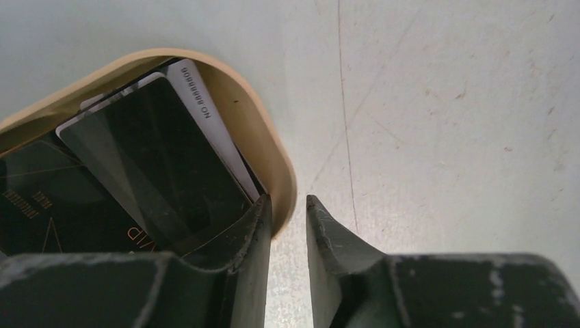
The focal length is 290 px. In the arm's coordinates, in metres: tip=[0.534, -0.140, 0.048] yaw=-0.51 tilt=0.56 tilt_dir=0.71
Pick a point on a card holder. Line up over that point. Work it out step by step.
Card holder: pixel (27, 124)
Spot straight below the gripper: (281, 183)
Gap right in the picture ≈ -0.113 m
Gap up in the picture ≈ 0.042 m
Picture right, in the arm's axes = (cos(yaw), sin(yaw)) = (cos(-0.51), sin(-0.51)) = (0.873, -0.488)
Picture up, in the arm's axes = (-sin(yaw), cos(yaw)) = (0.488, 0.873)
Move = gap right × picture right + gap up × picture up = -0.113 × (0.873, -0.488) + 0.042 × (0.488, 0.873) = (-0.078, 0.092) m
Target = tip + move = (0.534, -0.140) + (-0.078, 0.092) = (0.456, -0.048) m
Length of the move = √((-0.078)² + 0.092²) = 0.121 m
Lined up to begin with (within 0.02 m)? 0.121 ≥ 0.02, so no
